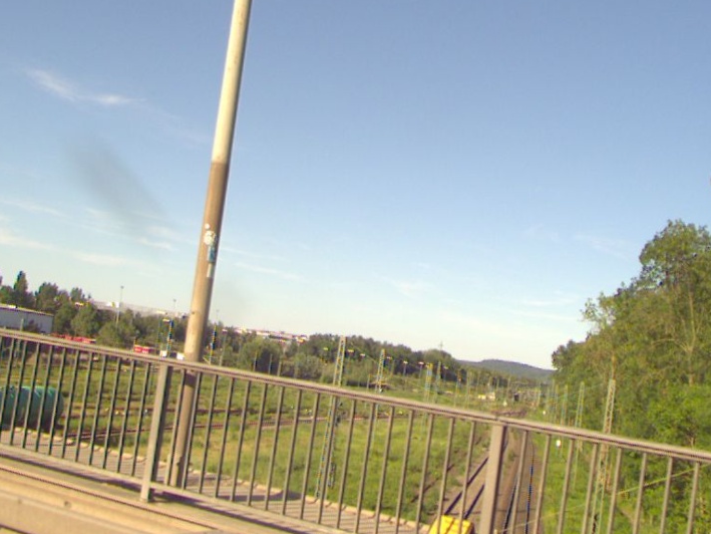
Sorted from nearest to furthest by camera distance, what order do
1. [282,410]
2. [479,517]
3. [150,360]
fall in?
1. [282,410]
2. [150,360]
3. [479,517]

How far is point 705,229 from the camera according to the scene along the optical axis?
78011mm

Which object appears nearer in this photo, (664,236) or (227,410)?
(227,410)

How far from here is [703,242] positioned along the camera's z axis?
77.1 metres

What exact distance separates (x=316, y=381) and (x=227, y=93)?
2248 mm

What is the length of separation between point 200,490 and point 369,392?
60.0 metres

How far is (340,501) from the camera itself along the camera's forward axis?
66854 millimetres

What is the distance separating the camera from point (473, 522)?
72088mm

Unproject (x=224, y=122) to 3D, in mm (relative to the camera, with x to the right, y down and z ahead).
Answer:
(-969, -1017, 7319)

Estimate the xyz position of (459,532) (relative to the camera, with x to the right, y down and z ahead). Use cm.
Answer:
(706, 1728, 6631)

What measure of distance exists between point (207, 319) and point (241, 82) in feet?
5.65

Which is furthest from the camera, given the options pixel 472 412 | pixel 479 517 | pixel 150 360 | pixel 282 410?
pixel 479 517

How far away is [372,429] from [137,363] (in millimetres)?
1938

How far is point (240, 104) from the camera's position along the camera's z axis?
7.34 m

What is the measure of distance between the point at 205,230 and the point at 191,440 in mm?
1476

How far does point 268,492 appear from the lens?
6646cm

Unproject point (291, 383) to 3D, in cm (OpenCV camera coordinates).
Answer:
(-41, 72, 632)

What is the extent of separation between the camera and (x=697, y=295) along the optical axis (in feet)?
255

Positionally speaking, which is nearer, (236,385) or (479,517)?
(236,385)

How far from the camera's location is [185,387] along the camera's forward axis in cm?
699

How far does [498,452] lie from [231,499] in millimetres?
57499

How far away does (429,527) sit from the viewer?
218ft

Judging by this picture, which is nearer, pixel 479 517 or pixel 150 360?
pixel 150 360
